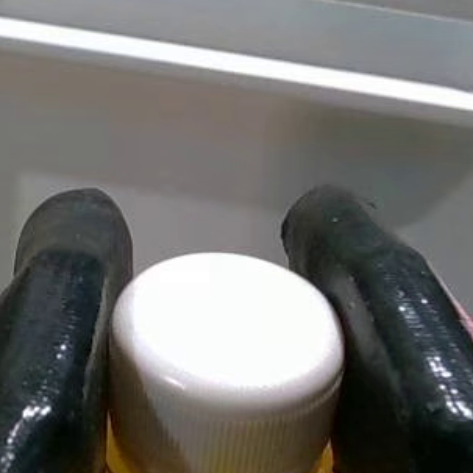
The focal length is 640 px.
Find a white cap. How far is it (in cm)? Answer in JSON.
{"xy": [227, 344], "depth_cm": 6.8}
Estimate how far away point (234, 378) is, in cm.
6.5
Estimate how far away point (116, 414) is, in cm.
7.3
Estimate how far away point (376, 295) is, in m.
0.067
